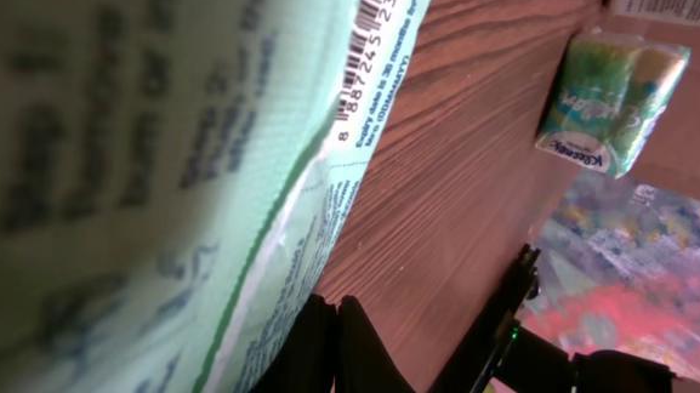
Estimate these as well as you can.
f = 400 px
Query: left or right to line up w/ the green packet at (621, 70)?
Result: Right.
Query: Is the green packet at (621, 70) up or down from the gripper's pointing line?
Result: Up.
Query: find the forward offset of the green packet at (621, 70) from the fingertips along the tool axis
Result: 134 millimetres.
